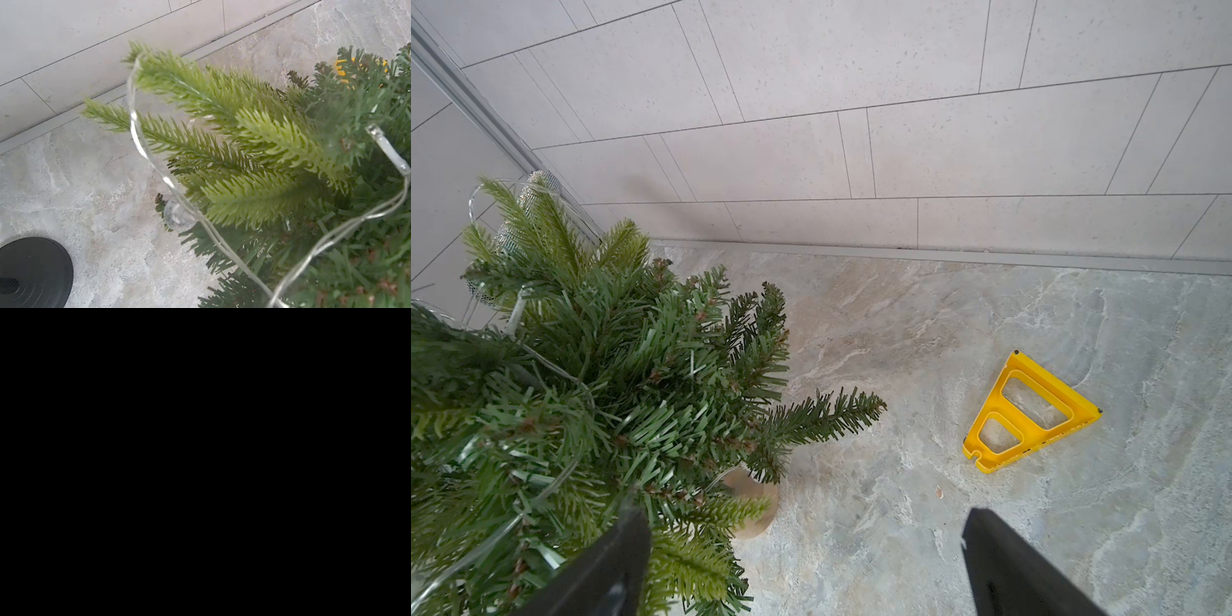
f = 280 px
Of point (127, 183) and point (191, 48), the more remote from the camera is point (191, 48).
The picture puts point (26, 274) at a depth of 39cm.
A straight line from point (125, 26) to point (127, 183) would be 23cm long.
